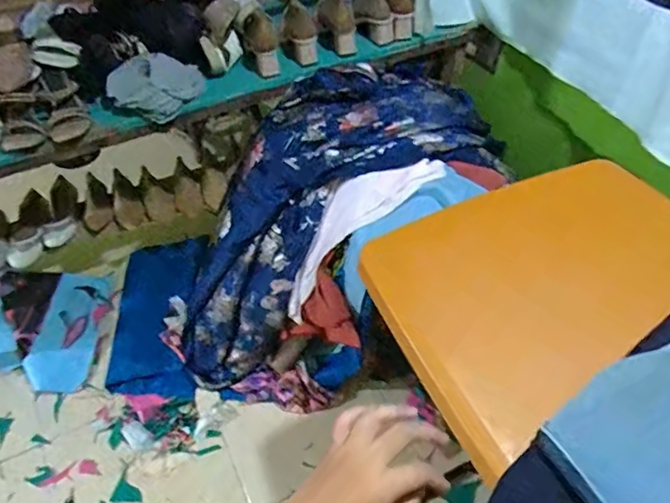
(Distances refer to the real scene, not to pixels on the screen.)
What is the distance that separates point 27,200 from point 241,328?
67.6 centimetres

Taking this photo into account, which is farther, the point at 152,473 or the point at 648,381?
the point at 152,473

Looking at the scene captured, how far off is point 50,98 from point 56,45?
129 millimetres

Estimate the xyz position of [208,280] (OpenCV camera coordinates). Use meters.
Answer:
(-0.305, 0.069, 1.254)

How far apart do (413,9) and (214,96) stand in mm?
516

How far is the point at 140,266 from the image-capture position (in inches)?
62.42

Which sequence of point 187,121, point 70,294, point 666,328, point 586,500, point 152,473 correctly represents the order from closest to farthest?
point 586,500 < point 666,328 < point 152,473 < point 70,294 < point 187,121

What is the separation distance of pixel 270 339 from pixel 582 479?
2.877 ft

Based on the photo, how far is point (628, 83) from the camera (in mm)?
989

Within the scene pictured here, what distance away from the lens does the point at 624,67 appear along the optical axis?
98.8 centimetres

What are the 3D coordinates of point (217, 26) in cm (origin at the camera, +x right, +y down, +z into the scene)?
(-26.7, -51.2, 118.0)

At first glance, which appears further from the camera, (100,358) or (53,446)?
(100,358)

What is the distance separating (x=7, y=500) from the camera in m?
1.154

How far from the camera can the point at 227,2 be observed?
1191mm

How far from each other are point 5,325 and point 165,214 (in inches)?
22.03

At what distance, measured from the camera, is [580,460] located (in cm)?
48.9

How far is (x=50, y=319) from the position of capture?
1.445 metres

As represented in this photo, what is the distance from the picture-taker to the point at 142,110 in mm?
1088

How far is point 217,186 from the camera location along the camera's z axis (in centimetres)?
147.3

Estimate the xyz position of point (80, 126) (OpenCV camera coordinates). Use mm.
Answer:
(-525, -257, 1070)

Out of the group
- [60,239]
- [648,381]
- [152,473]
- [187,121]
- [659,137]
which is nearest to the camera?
[648,381]

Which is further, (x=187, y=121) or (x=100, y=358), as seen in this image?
(x=187, y=121)

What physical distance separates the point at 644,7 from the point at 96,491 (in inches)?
58.70
